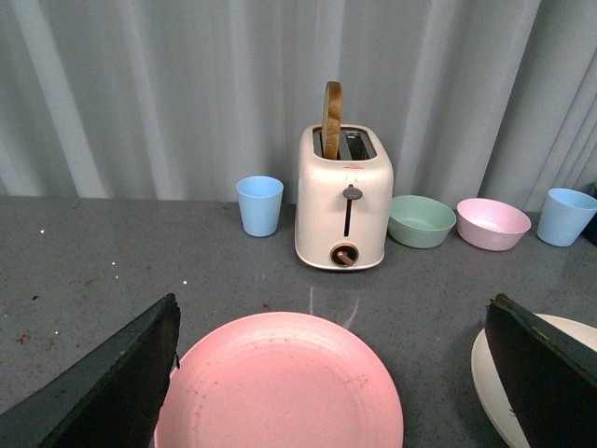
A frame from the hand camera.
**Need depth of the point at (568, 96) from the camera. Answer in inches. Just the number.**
24.0

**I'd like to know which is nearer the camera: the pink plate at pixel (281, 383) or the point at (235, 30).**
pink plate at pixel (281, 383)

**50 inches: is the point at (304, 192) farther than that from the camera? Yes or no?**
No

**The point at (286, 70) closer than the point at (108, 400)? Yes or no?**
No

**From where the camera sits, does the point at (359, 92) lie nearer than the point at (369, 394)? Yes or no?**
No

